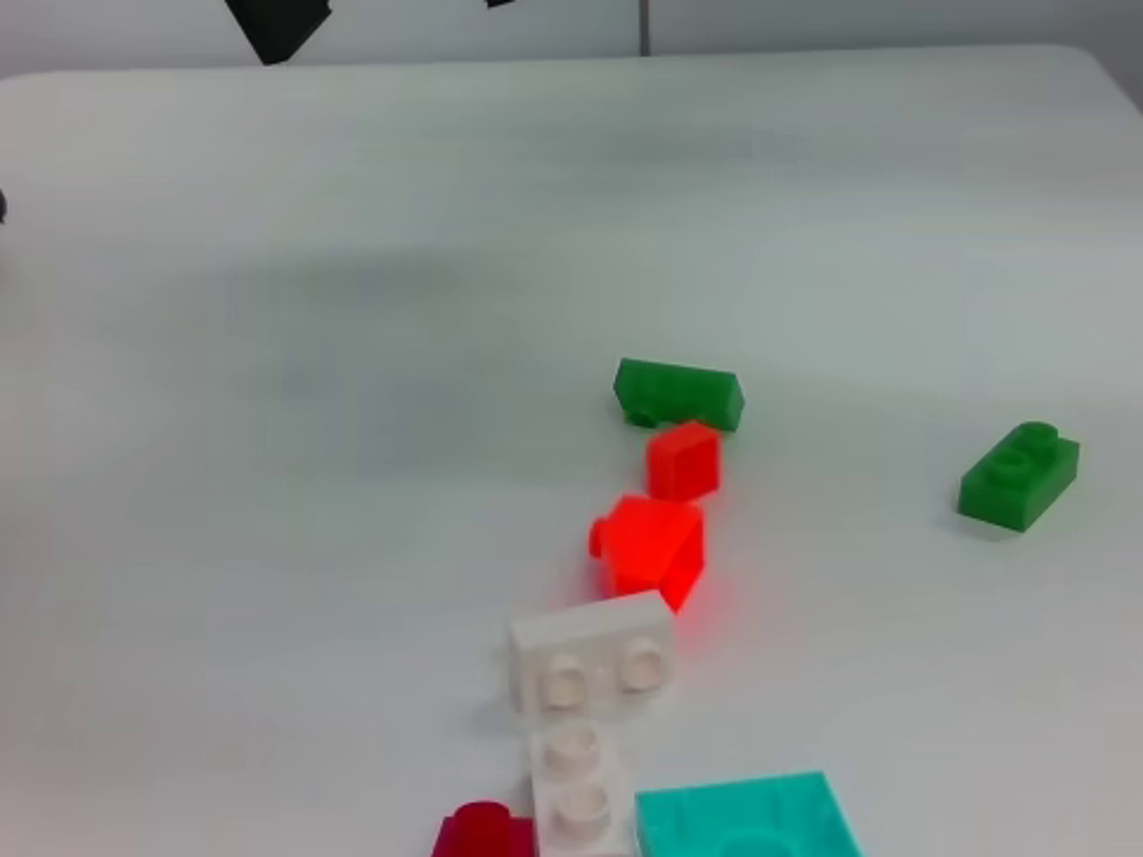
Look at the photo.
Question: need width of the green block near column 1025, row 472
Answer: 1.7 centimeters.

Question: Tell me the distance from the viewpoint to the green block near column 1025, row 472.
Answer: 32.9 centimeters.

